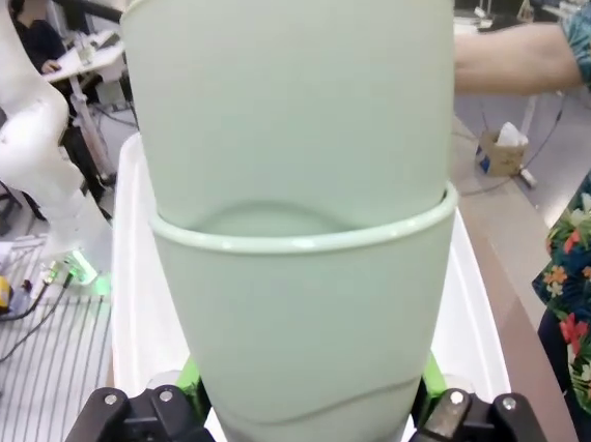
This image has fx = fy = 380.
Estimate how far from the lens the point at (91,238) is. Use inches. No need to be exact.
about 28 in
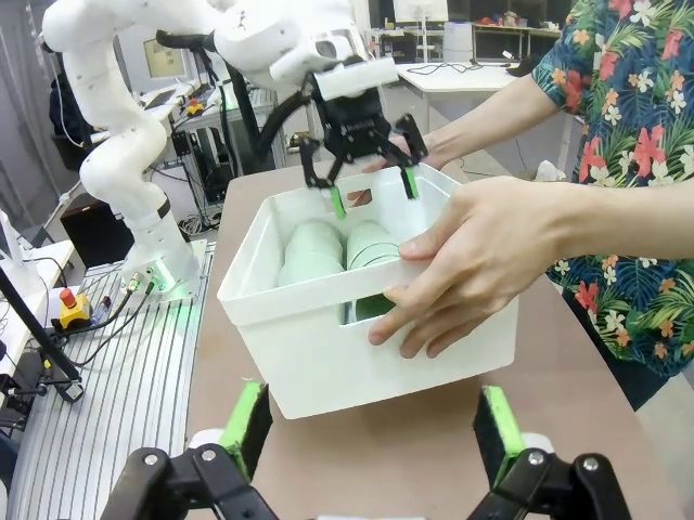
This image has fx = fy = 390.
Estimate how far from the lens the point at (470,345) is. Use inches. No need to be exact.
about 14 in
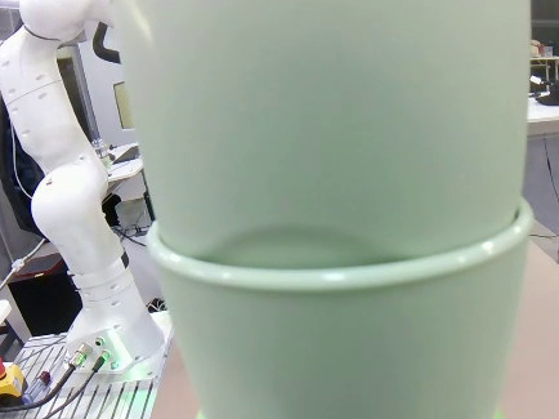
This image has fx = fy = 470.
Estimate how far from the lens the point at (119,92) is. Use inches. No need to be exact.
about 122 in
